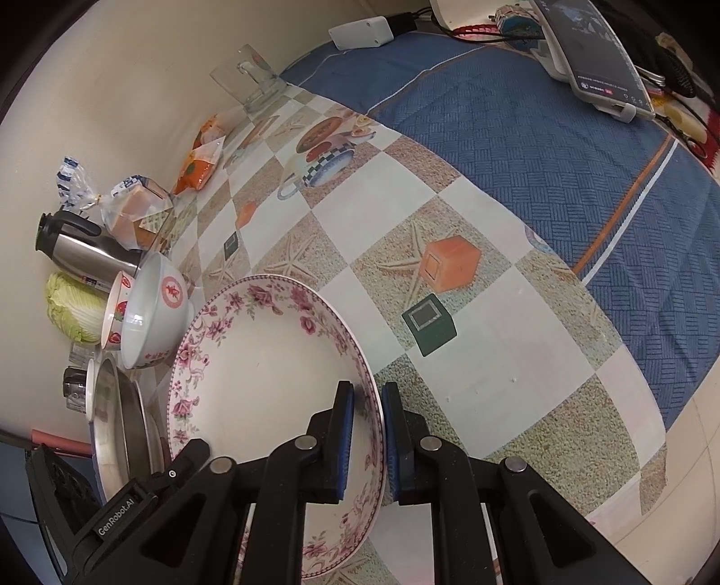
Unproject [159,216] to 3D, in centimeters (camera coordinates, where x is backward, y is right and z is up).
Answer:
(-36.6, -36.2, 17.9)

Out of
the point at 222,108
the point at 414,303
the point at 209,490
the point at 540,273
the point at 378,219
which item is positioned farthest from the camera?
the point at 222,108

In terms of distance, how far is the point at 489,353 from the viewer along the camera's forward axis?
0.109 meters

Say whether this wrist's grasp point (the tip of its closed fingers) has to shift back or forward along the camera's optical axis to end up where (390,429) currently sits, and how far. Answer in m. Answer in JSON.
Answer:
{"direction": "back", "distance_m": 0.040}

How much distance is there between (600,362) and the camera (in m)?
0.084

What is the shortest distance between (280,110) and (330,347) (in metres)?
0.346

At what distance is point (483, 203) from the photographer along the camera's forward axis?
0.126m

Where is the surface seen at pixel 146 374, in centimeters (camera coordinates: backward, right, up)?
(-26.8, -28.0, -7.4)

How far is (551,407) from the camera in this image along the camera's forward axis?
91 mm

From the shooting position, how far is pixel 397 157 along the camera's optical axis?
161mm

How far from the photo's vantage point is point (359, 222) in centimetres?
16.1

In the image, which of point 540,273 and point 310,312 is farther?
point 310,312

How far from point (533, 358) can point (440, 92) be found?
211 mm

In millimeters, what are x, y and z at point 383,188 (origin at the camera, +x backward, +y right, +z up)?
(-159, 12, 80)

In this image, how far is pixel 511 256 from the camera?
0.114 metres

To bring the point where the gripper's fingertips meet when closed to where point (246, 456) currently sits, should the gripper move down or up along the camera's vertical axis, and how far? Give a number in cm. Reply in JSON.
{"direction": "down", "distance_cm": 5.5}

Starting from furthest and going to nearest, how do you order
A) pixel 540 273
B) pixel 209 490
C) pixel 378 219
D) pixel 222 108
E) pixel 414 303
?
1. pixel 222 108
2. pixel 378 219
3. pixel 414 303
4. pixel 540 273
5. pixel 209 490

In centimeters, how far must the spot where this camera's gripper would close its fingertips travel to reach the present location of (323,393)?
2.4

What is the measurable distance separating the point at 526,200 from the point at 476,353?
0.084 meters

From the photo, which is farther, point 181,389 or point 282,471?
point 181,389

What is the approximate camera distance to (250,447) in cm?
15.4

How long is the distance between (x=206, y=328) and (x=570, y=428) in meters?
0.218

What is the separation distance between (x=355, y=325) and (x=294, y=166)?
0.167 metres

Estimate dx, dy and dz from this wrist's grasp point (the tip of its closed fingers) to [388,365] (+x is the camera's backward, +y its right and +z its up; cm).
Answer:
(-0.1, 1.0, 1.4)

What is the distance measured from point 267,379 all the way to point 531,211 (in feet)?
0.578

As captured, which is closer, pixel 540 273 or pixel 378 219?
pixel 540 273

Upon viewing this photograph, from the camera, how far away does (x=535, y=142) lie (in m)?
0.120
